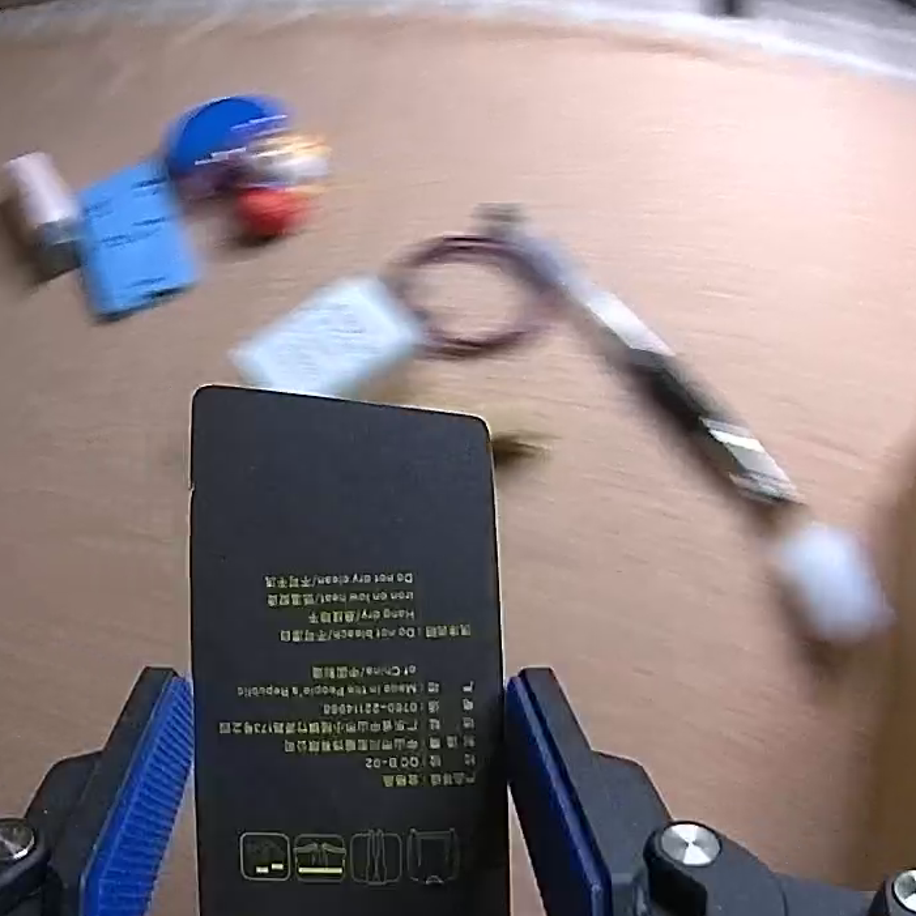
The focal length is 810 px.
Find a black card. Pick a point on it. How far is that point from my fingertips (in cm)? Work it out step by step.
Where the fingertips would meet: pixel (349, 702), depth ≈ 12.9 cm
Black card: pixel (346, 686), depth ≈ 10.9 cm
Forward = object depth − fingertip depth = 10.9 − 12.9 = -2.0 cm
Right of the fingertips ≈ -0.1 cm
Down from the fingertips ≈ -0.8 cm
Distance = √(forward² + right² + down²) = √((-2.0)² + (-0.1)² + (-0.8)²) = 2.2 cm
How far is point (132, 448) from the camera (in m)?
0.265
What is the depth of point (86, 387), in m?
0.281
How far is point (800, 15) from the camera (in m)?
0.325
